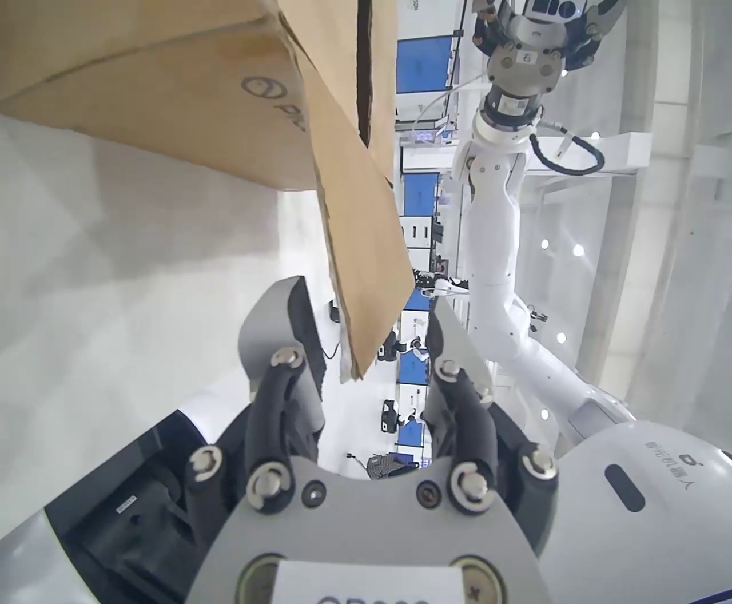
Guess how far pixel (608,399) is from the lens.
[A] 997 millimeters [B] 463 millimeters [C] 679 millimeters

B

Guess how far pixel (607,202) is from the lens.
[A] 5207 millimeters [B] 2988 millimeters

A

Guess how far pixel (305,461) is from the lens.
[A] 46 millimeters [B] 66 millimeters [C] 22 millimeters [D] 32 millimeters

B

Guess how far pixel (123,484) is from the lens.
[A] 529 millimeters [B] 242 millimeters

A

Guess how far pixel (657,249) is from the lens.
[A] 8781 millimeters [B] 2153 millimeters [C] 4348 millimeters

C

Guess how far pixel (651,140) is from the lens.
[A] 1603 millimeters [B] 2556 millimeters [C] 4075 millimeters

C

